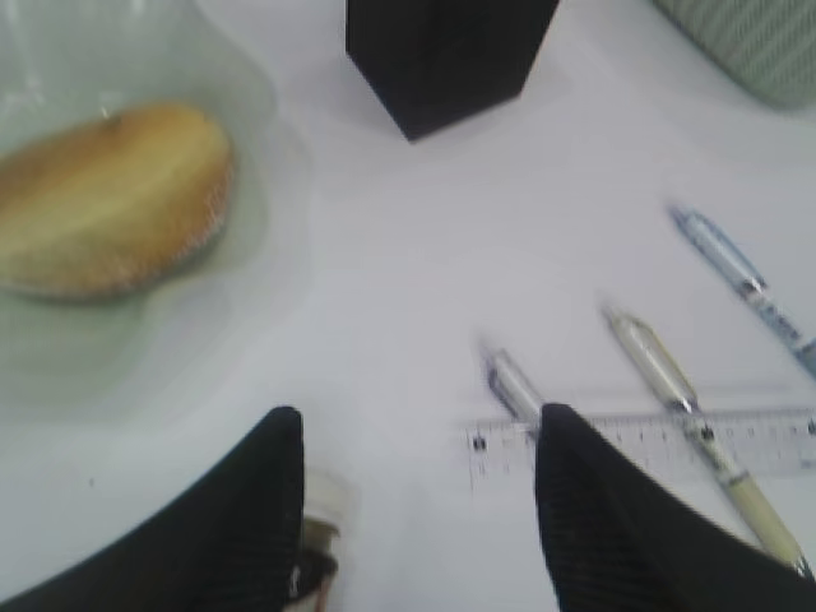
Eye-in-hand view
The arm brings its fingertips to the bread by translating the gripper 4.2 inches to the left, 0.9 inches up and 4.5 inches forward.
